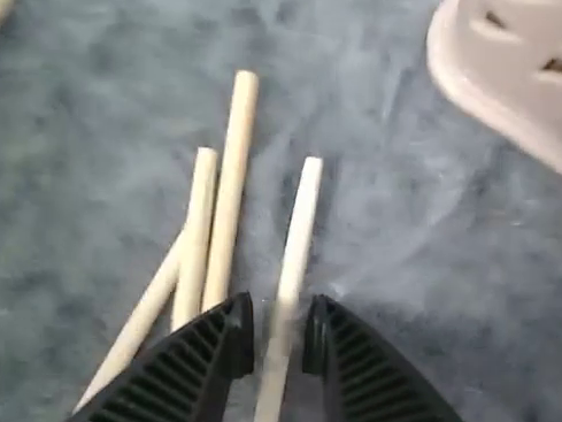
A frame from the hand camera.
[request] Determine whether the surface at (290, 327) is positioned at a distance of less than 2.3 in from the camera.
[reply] nope
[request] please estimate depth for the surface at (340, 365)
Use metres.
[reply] 0.100 m or so.
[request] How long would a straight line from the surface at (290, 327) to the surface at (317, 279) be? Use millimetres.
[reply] Somewhere around 13 mm.
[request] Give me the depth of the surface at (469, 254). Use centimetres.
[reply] Approximately 12.3 cm.
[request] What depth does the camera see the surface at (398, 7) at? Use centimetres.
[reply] The surface at (398, 7) sits about 13.2 cm away.
